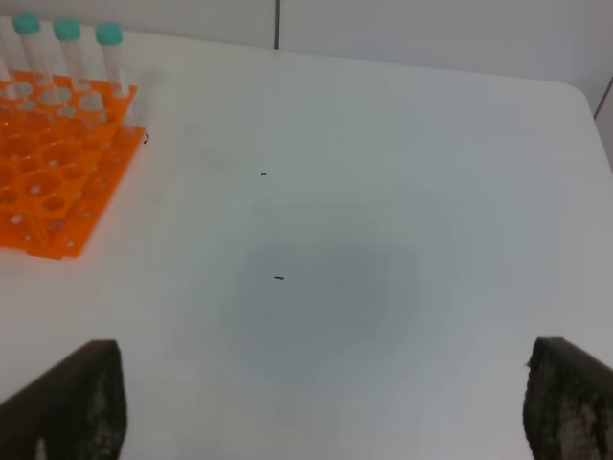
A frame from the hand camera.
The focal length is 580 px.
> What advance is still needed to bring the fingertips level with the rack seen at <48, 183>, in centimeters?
35.2
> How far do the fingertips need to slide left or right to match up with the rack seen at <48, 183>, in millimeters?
left 198
